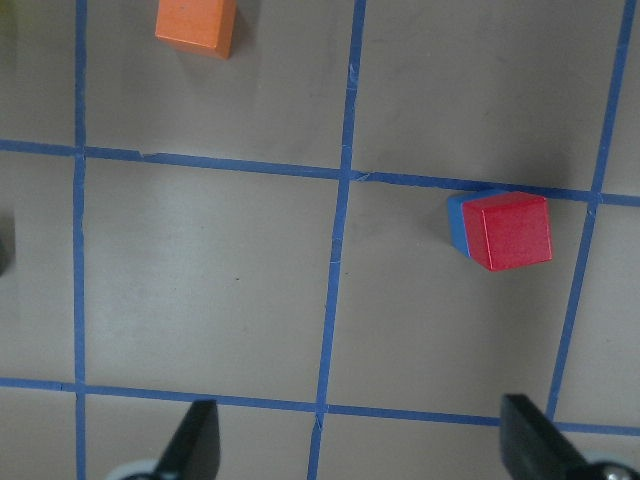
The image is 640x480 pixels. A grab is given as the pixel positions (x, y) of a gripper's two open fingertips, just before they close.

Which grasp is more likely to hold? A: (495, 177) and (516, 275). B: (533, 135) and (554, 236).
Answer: A

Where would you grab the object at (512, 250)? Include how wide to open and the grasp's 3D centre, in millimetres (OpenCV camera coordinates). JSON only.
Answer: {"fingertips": [[488, 174], [517, 278]], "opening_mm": 90, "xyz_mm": [147, -10, 376]}

